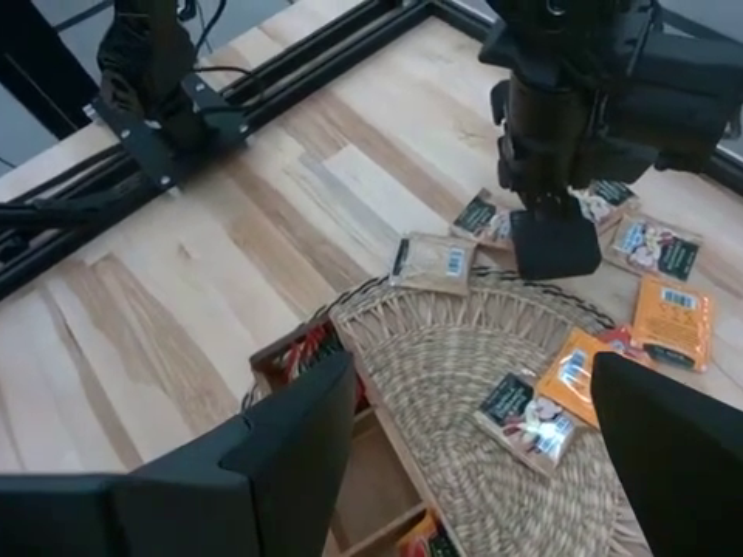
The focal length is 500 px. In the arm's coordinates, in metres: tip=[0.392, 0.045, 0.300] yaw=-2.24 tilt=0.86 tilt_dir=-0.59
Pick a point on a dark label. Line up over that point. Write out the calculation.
Dark label: at (505, 404)
Spot straight below the gripper: (479, 500)
Gap right in the image: about 0.025 m
Gap up in the image: about 0.072 m
Image right, in the arm's axes = (cos(yaw), sin(yaw)) = (cos(-2.24), sin(-2.24)) = (-0.620, -0.784)
Image up, in the arm's axes = (-sin(yaw), cos(yaw)) = (0.784, -0.620)
Move = gap right * image right + gap up * image up = 0.025 * (-0.620, -0.784) + 0.072 * (0.784, -0.620) = (0.041, -0.064) m
Target = tip + move = (0.392, 0.045) + (0.041, -0.064) = (0.433, -0.019) m
Length of the move = sqrt(0.041^2 + (-0.064)^2) = 0.076 m
Lined up before moving (within 0.02 m)? 0.076 >= 0.02, so no
